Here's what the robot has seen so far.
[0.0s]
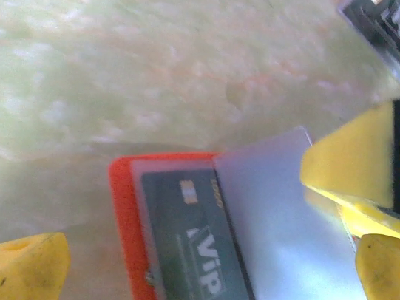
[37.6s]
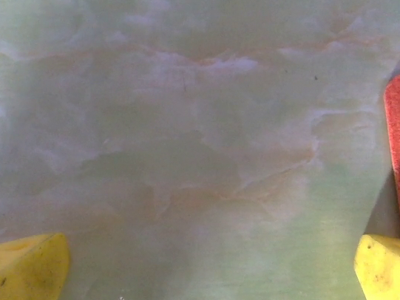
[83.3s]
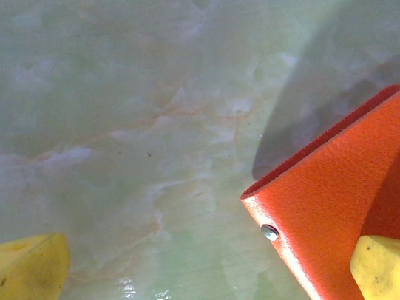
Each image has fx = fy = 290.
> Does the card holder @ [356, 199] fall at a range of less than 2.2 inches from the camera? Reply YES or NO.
NO
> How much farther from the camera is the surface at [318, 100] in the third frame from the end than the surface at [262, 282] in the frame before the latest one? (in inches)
5.0 inches
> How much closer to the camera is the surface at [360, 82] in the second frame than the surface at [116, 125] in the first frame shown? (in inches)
2.9 inches
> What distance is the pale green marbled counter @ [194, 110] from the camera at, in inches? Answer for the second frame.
3.8 inches
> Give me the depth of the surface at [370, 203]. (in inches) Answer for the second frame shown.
3.7 inches
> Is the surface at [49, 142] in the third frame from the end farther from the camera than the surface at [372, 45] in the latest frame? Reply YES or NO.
YES
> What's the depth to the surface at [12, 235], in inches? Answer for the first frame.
5.3 inches
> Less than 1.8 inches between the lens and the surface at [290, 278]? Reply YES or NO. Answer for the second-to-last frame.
NO
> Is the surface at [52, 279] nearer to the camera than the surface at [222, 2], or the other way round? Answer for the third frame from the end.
The surface at [52, 279]
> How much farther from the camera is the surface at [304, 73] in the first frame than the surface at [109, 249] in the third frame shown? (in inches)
4.8 inches
